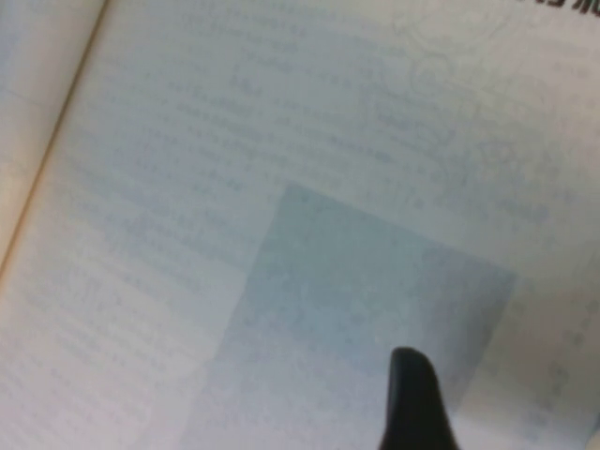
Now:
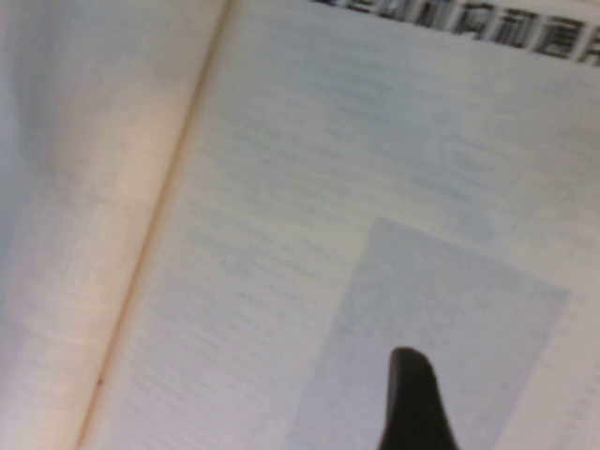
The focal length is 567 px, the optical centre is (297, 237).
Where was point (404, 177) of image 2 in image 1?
[323, 134]
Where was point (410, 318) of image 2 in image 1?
[323, 304]
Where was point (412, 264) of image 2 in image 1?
[329, 238]
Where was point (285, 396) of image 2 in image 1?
[171, 403]
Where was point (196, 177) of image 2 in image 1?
[83, 137]
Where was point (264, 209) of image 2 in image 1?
[160, 174]
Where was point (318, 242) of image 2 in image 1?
[220, 212]
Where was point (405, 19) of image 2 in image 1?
out of view
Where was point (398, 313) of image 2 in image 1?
[310, 298]
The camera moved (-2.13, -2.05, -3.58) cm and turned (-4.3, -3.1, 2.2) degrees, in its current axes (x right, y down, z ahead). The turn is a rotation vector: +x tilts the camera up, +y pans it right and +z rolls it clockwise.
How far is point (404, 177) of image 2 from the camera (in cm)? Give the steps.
Same point in image 1: (323, 134)
Lens distortion: small
With the camera's turn undone = (323, 134) rotated by (4.3, 3.1, -2.2) degrees = (350, 87)
Parallax in y = 87 − 177 = -90 px
Pixels from centre = 87 − 237 = -150 px
Depth = (focal length × move down − pixels from centre × move ahead) ÷ parallax = (567 × (-2.05) − (-150) × (-3.58)) ÷ (-90) = (-1162.35 − 537) ÷ (-90) = -1699.35 ÷ (-90) = 18.9 cm
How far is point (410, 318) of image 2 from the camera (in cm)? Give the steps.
Same point in image 1: (323, 304)
Lens distortion: small
With the camera's turn undone = (323, 304) rotated by (4.3, 3.1, -2.2) degrees = (355, 260)
Parallax in y = 260 − 318 = -58 px
Pixels from centre = 260 − 237 = 23 px
Depth = (focal length × move down − pixels from centre × move ahead) ÷ parallax = (567 × (-2.05) − 23 × (-3.58)) ÷ (-58) = (-1162.35 − (-82.34)) ÷ (-58) = -1080.01 ÷ (-58) = 18.6 cm
